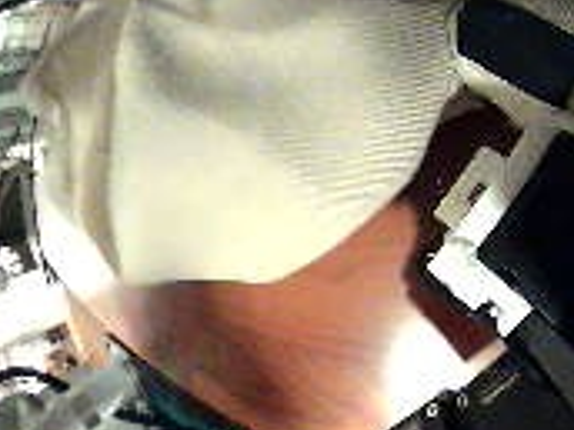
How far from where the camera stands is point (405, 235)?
90mm

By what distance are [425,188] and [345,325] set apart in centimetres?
7.3

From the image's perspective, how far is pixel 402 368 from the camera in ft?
0.315

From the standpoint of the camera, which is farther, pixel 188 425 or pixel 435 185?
pixel 188 425

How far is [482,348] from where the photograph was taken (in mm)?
75

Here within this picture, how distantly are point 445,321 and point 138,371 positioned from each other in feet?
1.932

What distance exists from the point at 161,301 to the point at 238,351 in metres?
0.088

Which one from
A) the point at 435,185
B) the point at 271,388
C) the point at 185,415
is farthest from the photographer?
the point at 185,415

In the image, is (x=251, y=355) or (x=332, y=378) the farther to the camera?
(x=251, y=355)

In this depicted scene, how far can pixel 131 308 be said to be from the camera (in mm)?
246

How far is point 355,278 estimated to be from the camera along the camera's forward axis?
10.4 cm

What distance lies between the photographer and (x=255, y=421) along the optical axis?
0.548 ft

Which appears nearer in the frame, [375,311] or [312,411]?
[375,311]

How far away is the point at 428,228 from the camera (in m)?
0.086

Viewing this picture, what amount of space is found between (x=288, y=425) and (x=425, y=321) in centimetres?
13.6

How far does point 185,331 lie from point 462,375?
0.649ft

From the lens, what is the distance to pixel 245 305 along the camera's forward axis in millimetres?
145

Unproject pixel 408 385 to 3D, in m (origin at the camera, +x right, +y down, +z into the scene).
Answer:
(0.056, 0.083, 0.095)

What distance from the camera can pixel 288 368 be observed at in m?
0.135

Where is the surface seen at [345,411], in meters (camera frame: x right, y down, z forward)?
(0.029, 0.116, 0.118)

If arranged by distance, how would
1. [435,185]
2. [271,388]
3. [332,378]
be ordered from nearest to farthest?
[435,185] → [332,378] → [271,388]

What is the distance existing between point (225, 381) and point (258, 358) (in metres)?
0.057

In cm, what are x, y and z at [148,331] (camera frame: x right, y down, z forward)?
(-14.8, 11.1, 23.3)
